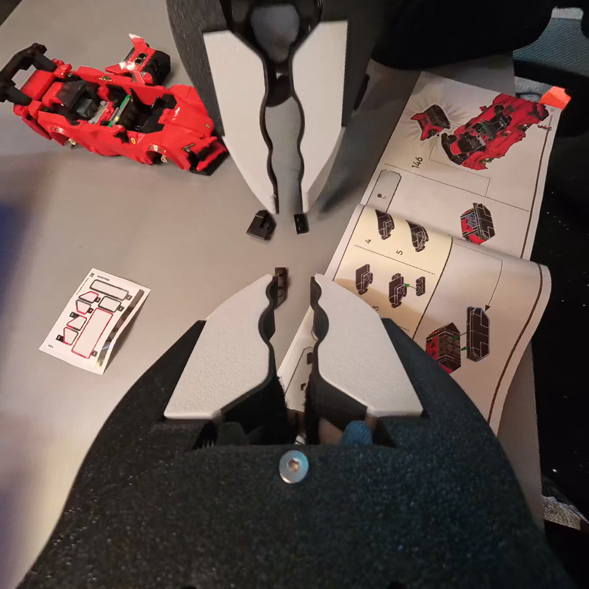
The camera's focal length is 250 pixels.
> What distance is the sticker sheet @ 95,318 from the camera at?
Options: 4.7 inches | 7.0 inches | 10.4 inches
7.0 inches
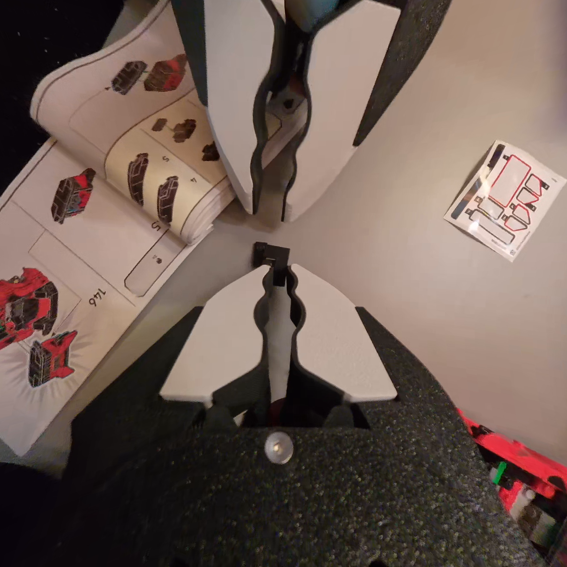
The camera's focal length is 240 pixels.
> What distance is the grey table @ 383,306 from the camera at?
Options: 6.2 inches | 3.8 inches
6.2 inches
